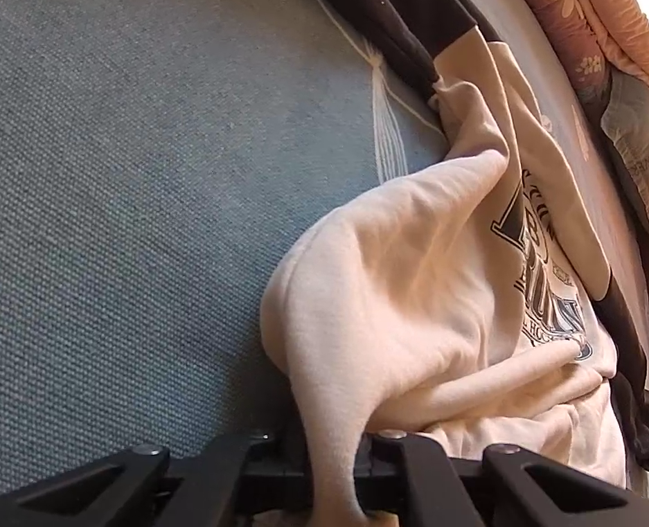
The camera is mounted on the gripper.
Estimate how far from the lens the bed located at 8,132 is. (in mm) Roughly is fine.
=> 104 millimeters.
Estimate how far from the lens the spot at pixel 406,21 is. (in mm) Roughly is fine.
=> 270 millimeters.
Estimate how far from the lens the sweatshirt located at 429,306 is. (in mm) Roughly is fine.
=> 193 millimeters.
